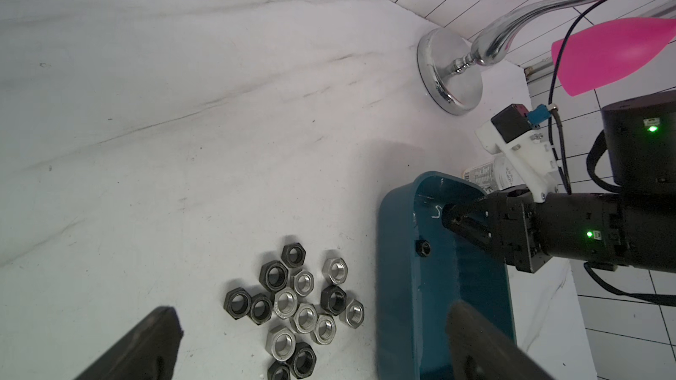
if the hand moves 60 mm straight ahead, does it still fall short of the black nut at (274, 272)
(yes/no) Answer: Yes.
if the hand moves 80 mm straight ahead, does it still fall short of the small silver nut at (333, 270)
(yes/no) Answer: Yes.
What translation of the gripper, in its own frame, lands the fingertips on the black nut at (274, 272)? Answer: In the gripper's frame, the offset from the fingertips to the black nut at (274, 272) is 25 mm left, 132 mm down and 135 mm forward.
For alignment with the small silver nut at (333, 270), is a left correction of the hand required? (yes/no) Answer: No.
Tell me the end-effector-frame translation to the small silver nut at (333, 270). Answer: Move 36 mm right, 155 mm down and 158 mm forward.
